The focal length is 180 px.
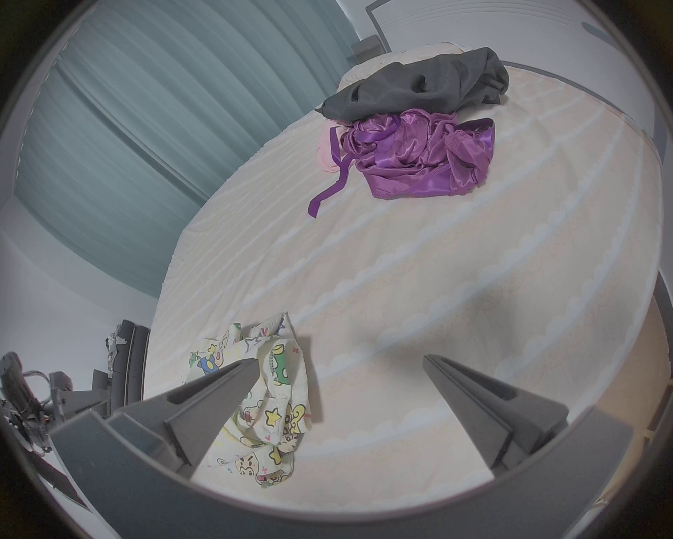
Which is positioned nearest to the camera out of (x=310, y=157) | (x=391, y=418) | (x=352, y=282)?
(x=391, y=418)

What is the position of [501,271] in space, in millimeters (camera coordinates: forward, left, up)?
(134, -156, -2)

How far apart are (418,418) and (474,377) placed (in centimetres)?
10.5

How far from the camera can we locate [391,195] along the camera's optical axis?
0.234 meters

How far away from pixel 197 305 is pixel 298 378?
40.4 centimetres

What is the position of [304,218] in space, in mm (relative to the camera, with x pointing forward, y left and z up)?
(318, 57, 93)

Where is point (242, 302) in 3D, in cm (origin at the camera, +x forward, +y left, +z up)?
(29.9, 16.7, -5.8)

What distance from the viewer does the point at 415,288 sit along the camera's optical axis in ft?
0.567

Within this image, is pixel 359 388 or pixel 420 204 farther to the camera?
pixel 420 204

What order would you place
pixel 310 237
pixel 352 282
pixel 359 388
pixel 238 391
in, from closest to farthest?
pixel 238 391 → pixel 359 388 → pixel 352 282 → pixel 310 237

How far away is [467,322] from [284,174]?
54.9 cm

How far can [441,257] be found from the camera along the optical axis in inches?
6.78

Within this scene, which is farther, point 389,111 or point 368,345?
point 389,111

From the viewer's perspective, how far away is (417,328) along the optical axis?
0.155 metres

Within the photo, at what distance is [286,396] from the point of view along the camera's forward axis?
0.519 feet

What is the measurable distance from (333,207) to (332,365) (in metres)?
0.233

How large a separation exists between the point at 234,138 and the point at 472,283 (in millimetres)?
1566

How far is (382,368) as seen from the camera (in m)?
0.153

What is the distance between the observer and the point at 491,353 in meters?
0.113

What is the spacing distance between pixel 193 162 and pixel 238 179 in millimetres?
692

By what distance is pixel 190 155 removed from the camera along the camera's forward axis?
97.7 cm

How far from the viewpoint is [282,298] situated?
0.256 meters

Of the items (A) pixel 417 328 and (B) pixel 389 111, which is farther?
(B) pixel 389 111
